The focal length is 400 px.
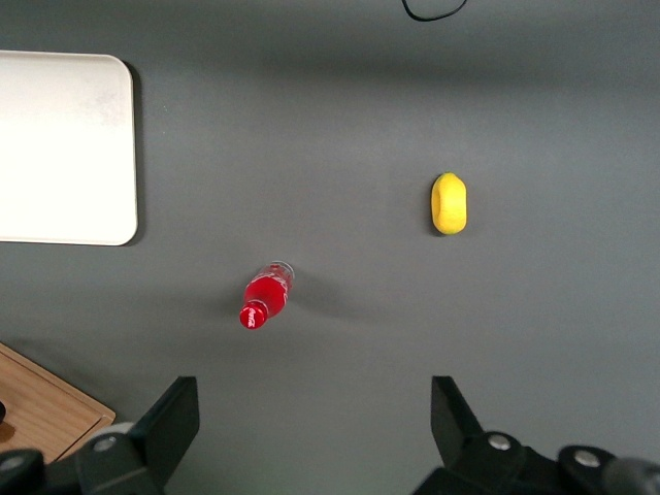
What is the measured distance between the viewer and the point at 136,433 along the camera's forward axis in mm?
108

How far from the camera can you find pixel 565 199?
0.591 metres

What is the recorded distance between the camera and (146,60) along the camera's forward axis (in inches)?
22.04

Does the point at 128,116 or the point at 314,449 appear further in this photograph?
the point at 314,449

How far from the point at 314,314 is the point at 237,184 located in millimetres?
228

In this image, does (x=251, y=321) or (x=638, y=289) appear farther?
(x=638, y=289)

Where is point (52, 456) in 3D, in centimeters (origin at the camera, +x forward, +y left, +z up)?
(51.9, 37.2, -27.5)

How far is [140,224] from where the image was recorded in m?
0.596

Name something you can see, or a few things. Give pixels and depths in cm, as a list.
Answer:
- red bottle [265, 297]: 45.5 cm
- yellow lemon [449, 204]: 54.5 cm

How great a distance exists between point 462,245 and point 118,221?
1.708ft

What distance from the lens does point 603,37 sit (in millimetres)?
558

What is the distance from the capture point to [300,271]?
607mm

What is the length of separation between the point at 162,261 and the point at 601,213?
2.199 feet

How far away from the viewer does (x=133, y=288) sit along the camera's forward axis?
0.611 meters

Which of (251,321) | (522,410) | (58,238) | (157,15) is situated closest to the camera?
(251,321)

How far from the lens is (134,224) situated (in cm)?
59.5

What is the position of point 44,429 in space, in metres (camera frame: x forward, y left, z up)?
(0.543, 0.400, -0.251)

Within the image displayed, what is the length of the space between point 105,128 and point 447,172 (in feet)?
1.650
